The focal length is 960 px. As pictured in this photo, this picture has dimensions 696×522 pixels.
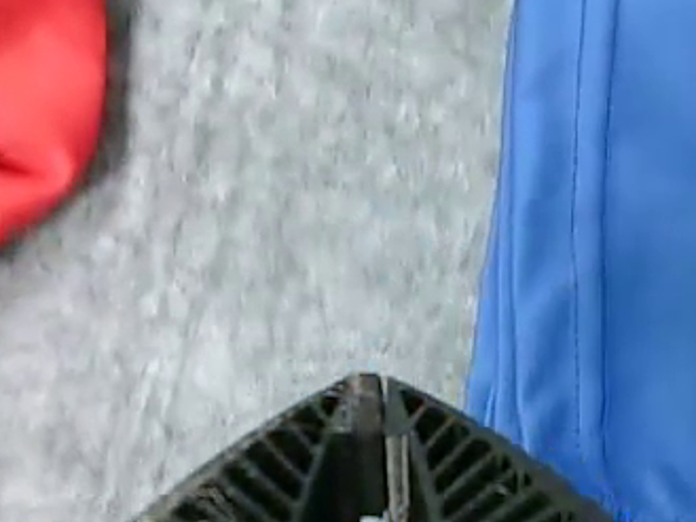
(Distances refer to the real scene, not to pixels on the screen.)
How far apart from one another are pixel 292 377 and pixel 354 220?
0.04m

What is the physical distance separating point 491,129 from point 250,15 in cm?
5.4

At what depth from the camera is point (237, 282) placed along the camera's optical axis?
0.20 metres

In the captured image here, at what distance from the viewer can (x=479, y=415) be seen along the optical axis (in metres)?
0.20

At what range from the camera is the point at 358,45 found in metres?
0.20

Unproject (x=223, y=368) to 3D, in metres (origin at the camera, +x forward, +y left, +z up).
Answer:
(0.201, 0.026, -0.022)

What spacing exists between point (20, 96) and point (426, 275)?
0.08 m

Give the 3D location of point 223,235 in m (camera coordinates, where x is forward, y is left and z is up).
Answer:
(0.200, 0.026, 0.005)

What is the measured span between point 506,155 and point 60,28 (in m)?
0.09

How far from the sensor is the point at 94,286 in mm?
203

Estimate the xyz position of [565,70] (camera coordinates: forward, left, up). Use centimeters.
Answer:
(19.0, -4.4, 3.8)

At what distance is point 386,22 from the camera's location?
19.4cm

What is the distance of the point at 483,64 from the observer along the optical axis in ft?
0.63

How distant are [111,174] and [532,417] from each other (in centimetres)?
9.9

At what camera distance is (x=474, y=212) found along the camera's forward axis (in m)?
0.19

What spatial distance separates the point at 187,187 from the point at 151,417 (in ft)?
0.16

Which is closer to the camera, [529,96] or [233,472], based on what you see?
[233,472]

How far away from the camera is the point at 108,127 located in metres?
0.20

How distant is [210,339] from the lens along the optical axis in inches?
7.91

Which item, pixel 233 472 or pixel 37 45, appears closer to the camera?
pixel 233 472
